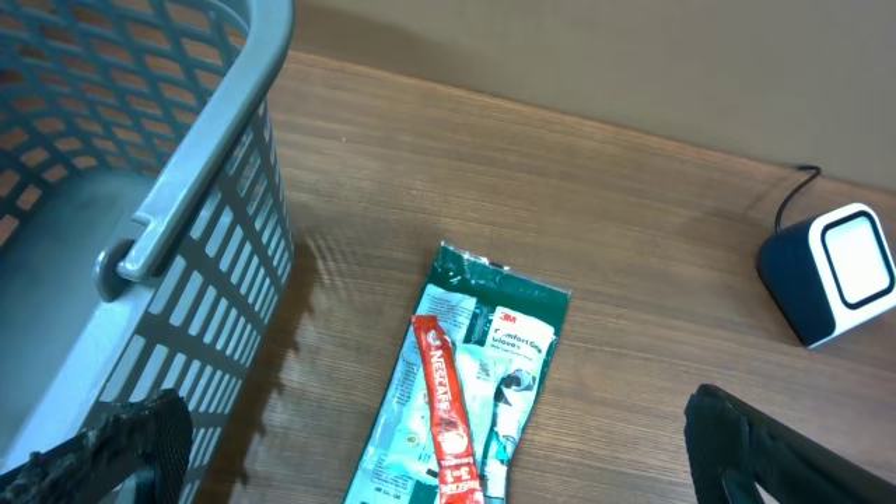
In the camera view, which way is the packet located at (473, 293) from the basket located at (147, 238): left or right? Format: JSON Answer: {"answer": "right"}
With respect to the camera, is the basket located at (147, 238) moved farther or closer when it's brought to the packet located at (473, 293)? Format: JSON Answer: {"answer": "farther"}
